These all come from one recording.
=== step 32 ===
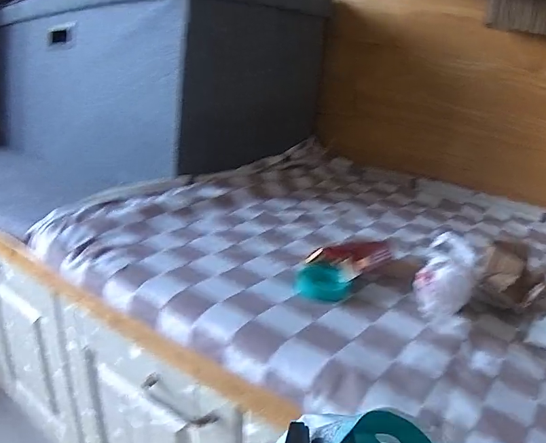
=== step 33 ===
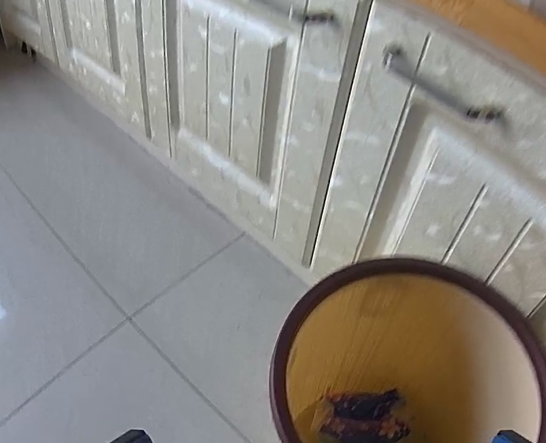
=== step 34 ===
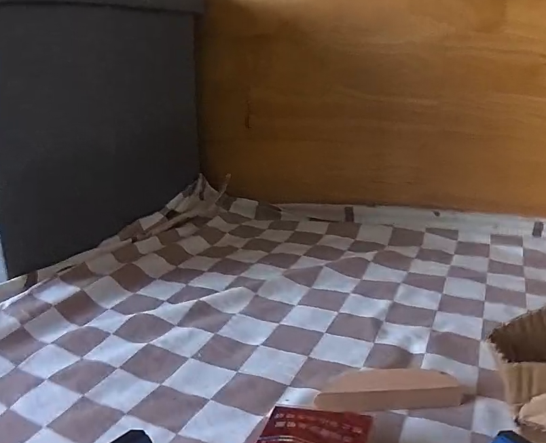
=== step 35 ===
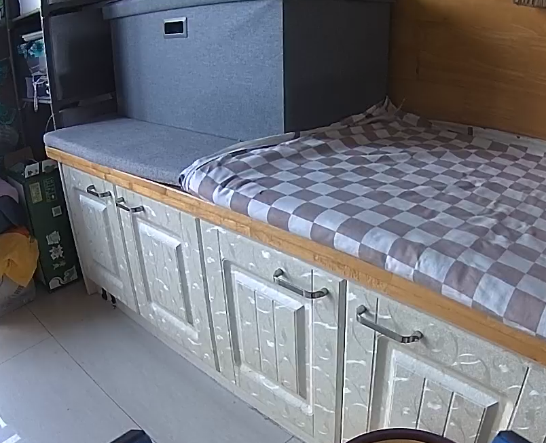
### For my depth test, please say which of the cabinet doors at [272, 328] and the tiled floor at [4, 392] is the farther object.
the tiled floor

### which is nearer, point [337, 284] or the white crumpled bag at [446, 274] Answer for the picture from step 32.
the white crumpled bag at [446, 274]

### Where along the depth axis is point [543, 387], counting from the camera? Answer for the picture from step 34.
9.7 inches

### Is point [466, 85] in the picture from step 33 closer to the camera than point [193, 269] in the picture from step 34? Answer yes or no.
yes

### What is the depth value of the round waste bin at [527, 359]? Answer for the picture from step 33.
15.8 inches

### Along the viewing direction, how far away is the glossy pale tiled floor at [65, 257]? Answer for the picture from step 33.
29.6 inches

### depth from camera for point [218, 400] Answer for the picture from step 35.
44.4 inches

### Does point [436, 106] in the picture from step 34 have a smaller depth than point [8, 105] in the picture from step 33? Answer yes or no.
yes

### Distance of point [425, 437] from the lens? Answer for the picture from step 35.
26.4 inches

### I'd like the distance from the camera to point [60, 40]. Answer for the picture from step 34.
19.1 inches

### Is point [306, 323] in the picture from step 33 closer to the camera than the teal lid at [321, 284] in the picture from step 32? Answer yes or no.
yes

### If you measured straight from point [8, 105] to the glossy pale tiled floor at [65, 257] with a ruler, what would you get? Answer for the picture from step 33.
19.3 inches

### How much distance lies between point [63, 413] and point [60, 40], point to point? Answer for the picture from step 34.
15.2 inches

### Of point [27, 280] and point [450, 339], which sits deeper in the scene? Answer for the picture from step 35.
point [27, 280]

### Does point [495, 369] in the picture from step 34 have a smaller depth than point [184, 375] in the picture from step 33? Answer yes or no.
yes

